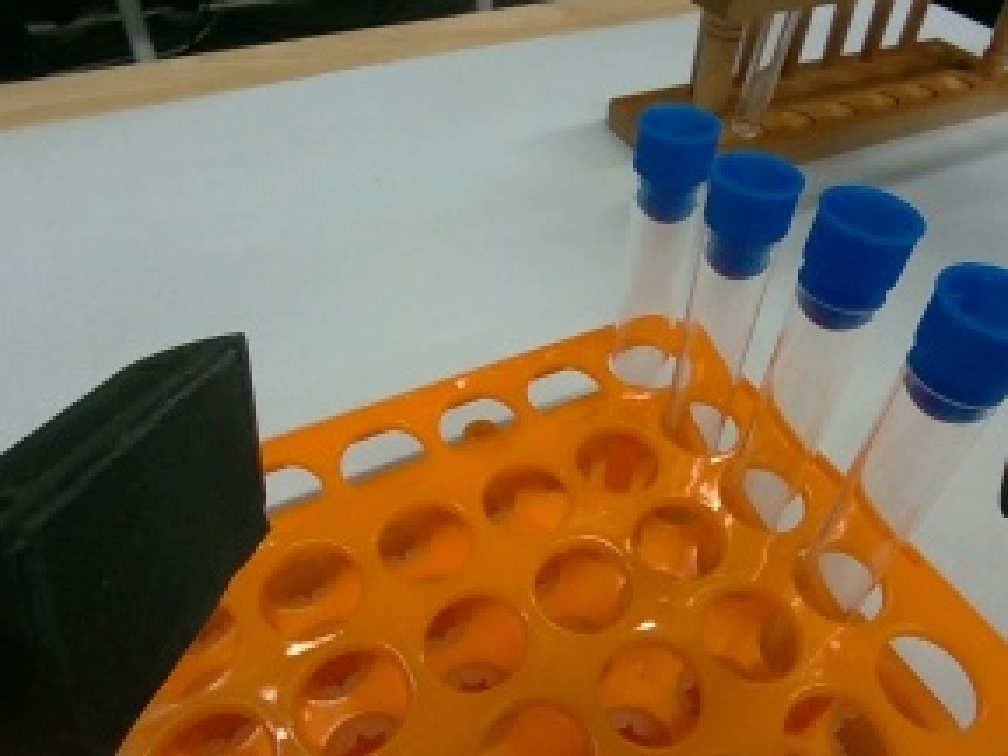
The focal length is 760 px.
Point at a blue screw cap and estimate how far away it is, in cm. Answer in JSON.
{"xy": [757, 183], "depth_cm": 13.2}
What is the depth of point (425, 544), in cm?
16.1
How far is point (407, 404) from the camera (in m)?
0.172
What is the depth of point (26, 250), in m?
0.280
